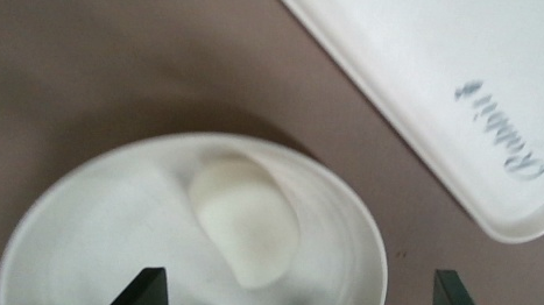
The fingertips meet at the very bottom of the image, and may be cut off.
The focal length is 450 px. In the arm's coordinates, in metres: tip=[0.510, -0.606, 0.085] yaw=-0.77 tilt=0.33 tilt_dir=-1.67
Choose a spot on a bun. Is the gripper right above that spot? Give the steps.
Bun: pixel (244, 220)
Going straight down, the gripper lands at: (277, 195)
Error right in the picture ~ -0.018 m
Error up in the picture ~ -0.012 m
Picture right, in the arm's axes = (cos(yaw), sin(yaw)) = (cos(-0.77), sin(-0.77)) = (0.718, -0.696)
Picture up, in the arm's axes = (-sin(yaw), cos(yaw)) = (0.696, 0.718)
Move = error right * picture right + error up * picture up = -0.018 * (0.718, -0.696) + (-0.012) * (0.696, 0.718) = (-0.021, 0.004) m
Target = tip + move = (0.510, -0.606) + (-0.021, 0.004) = (0.489, -0.602) m
Length of the move = sqrt((-0.021)**2 + 0.004**2) = 0.021 m
Lined up (within 0.02 m)? 0.021 >= 0.02, so no
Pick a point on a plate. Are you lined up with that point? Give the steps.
Plate: pixel (337, 238)
Going straight down, the gripper lands at: (277, 195)
Error right in the picture ~ 0.034 m
Error up in the picture ~ -0.037 m
Picture right, in the arm's axes = (cos(yaw), sin(yaw)) = (cos(-0.77), sin(-0.77)) = (0.718, -0.696)
Picture up, in the arm's axes = (-sin(yaw), cos(yaw)) = (0.696, 0.718)
Move = error right * picture right + error up * picture up = 0.034 * (0.718, -0.696) + (-0.037) * (0.696, 0.718) = (-0.001, -0.050) m
Target = tip + move = (0.510, -0.606) + (-0.001, -0.050) = (0.509, -0.656) m
Length of the move = sqrt((-0.001)**2 + (-0.050)**2) = 0.050 m
Lined up (within 0.02 m)? 0.050 >= 0.02, so no
